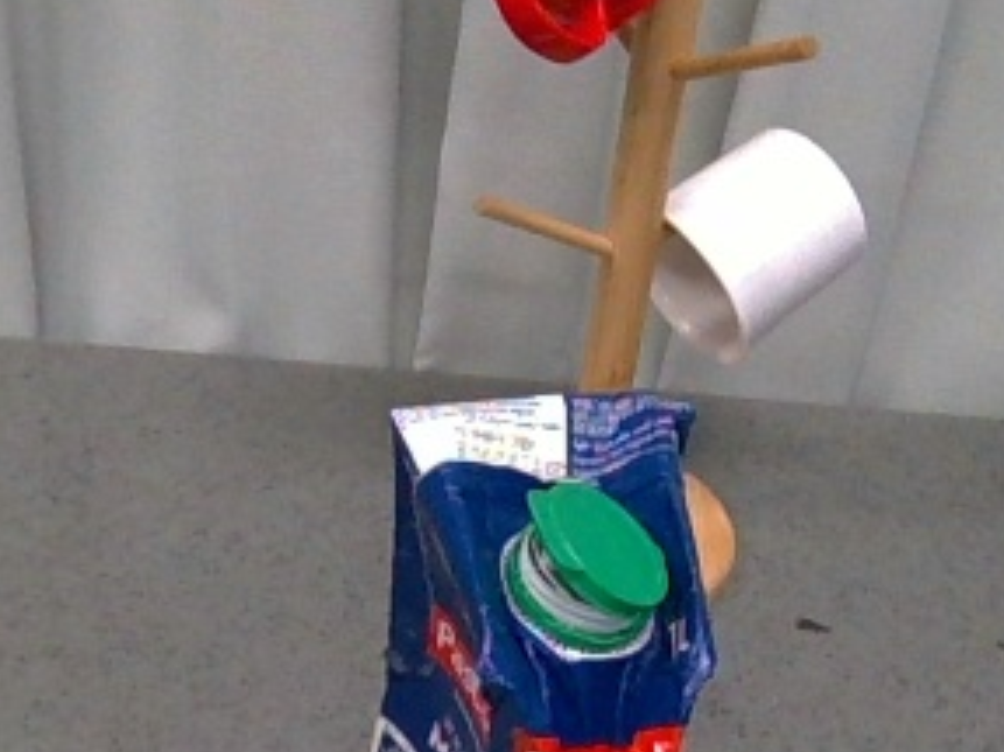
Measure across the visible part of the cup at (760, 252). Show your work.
True span ≈ 6.4 cm
Opposite edges: (695, 175), (803, 303)
Span in pixels = sqrt((803 - 695)^2 + (303 - 175)^2) = 167 px
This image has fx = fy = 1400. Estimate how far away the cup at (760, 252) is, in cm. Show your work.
Depth = focal length * true span / span in pixels = 1400 * 6.4 / 167 = 53.7 cm
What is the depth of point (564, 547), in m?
0.267
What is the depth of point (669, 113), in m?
0.491
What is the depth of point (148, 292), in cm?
72.3
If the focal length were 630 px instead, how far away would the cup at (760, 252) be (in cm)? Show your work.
Depth = focal length * true span / span in pixels = 630 * 6.4 / 167 = 24.1 cm
